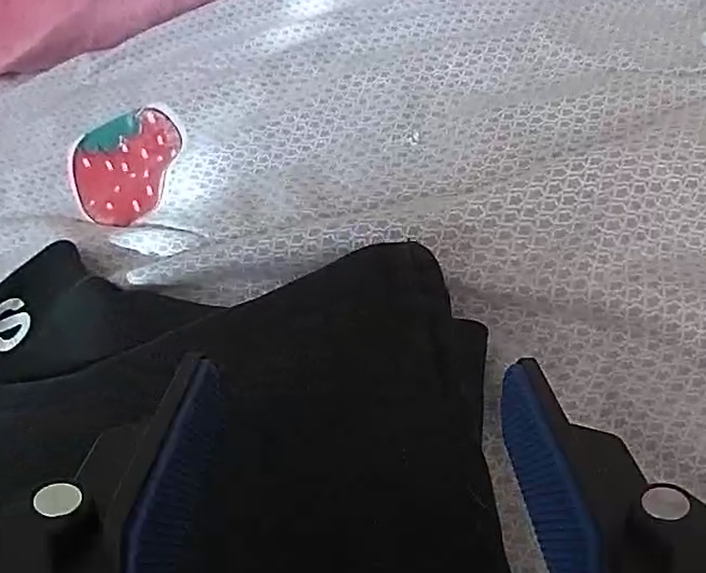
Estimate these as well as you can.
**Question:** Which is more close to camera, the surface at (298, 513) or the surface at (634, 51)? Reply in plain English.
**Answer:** Checking the surface at (298, 513) against the surface at (634, 51), the one with less depth is the surface at (298, 513).

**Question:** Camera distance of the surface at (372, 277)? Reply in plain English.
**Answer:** The distance between the lens and the surface at (372, 277) is 17.3 cm.

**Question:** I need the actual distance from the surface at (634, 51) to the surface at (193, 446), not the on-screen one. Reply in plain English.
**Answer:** The surface at (634, 51) and the surface at (193, 446) are 23.8 cm apart.

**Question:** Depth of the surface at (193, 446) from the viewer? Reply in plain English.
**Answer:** The surface at (193, 446) is at a depth of 10.4 cm.

